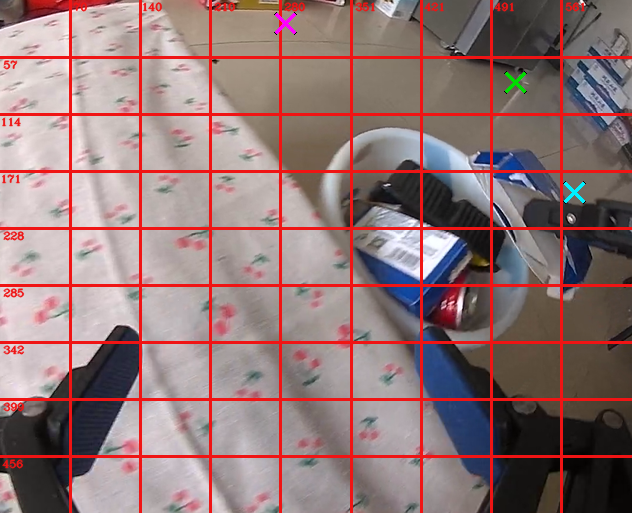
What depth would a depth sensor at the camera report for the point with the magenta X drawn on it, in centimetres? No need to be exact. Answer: 95 cm
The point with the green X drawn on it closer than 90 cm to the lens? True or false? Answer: False
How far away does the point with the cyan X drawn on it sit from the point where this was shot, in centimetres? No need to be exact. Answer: 111 cm
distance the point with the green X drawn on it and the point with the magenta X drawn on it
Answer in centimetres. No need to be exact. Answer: 126 cm
